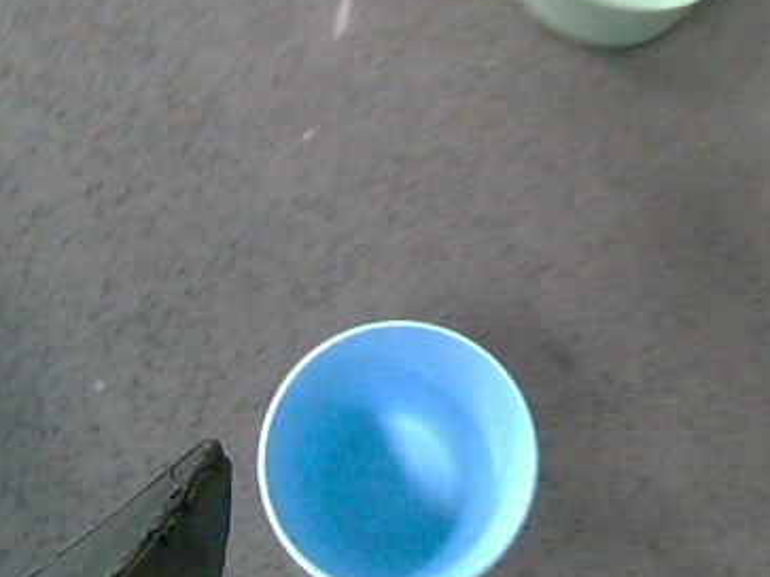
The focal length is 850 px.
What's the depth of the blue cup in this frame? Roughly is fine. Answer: 323 mm
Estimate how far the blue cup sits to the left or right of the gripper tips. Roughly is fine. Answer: Left by 51 mm
